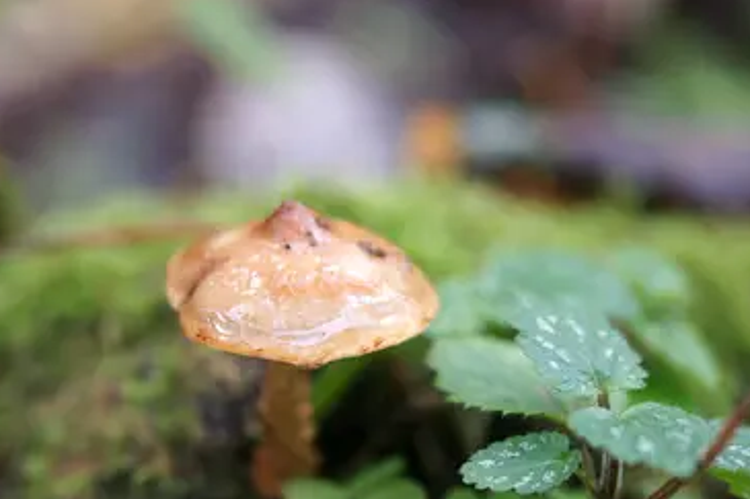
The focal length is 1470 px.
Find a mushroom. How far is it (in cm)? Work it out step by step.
Position in the image: (296, 315)
Opposite edges: (255, 487), (327, 218)
Apparent span = sqrt((327 - 255)^2 + (487 - 218)^2) = 278 px
True span: about 4.4 cm
Depth = focal length * true span / apparent span = 1470 * 4.4 / 278 = 23.3 cm
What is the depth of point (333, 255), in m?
0.233
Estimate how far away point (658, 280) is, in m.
0.280
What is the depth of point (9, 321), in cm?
32.6
